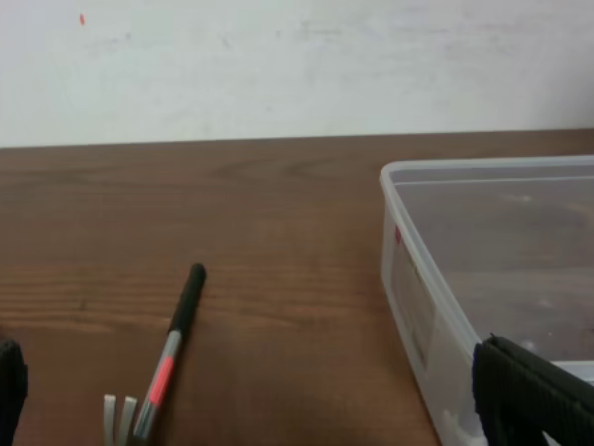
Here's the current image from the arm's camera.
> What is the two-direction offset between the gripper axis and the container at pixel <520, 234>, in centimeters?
right 21.0 centimeters, then down 10.1 centimeters
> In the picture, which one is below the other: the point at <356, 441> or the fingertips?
the point at <356, 441>
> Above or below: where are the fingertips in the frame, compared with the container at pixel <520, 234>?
below
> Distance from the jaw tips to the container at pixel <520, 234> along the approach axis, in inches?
about 9.1 inches
